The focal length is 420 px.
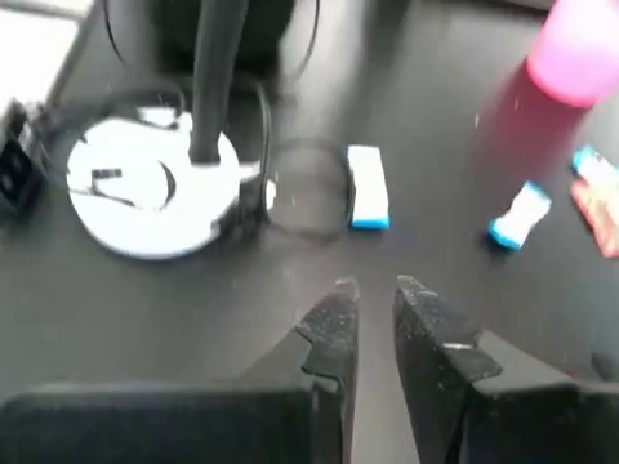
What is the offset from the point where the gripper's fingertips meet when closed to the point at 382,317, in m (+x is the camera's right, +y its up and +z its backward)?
(0.041, -0.050, -0.222)

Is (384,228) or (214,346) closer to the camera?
(214,346)

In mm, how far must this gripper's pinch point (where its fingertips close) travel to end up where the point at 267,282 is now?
227

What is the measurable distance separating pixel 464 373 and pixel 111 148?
0.327 m

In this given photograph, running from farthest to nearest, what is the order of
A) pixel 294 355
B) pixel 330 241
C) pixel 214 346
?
pixel 330 241, pixel 214 346, pixel 294 355

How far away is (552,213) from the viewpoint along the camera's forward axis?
420mm

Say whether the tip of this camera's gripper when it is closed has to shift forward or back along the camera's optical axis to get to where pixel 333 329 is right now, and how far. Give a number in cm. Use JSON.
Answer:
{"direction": "back", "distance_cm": 3.3}

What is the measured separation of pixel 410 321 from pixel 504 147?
439 mm

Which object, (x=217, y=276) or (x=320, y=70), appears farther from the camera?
(x=320, y=70)

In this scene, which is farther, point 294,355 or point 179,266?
point 179,266

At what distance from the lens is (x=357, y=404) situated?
0.293 meters

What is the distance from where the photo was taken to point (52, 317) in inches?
11.44

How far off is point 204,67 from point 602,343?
0.388m

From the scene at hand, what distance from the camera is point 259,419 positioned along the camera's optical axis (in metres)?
0.035

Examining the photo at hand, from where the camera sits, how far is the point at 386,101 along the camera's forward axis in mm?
462

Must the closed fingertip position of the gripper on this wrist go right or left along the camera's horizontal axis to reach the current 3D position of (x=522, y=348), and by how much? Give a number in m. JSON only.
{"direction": "right", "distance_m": 0.160}

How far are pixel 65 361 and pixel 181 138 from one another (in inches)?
7.02

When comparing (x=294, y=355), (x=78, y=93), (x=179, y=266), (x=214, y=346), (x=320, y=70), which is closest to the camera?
(x=294, y=355)

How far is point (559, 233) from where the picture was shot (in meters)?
0.407

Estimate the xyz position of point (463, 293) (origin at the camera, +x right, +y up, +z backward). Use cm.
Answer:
(13.3, -5.3, -35.3)

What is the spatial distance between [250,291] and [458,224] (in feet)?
0.673

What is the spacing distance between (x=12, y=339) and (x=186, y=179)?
0.151 meters

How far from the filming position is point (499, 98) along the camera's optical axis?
1.650 ft

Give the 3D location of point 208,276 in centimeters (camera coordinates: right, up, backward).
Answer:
(-7.6, -3.4, -32.4)

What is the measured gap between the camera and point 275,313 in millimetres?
317

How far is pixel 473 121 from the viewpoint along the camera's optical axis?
471 mm

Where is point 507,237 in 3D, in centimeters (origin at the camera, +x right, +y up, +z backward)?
(18.2, -0.5, -37.3)
